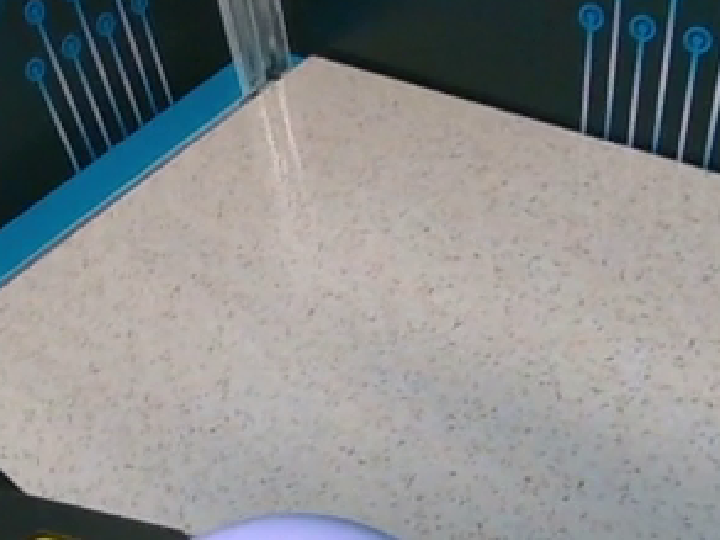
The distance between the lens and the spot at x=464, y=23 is 770 mm.
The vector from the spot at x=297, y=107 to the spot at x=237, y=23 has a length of 119 mm.
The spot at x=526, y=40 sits 740 mm from the camera.
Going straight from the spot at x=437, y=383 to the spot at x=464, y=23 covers 317 mm.
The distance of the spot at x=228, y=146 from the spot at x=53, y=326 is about 221 mm.
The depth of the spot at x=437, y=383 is 576 mm.
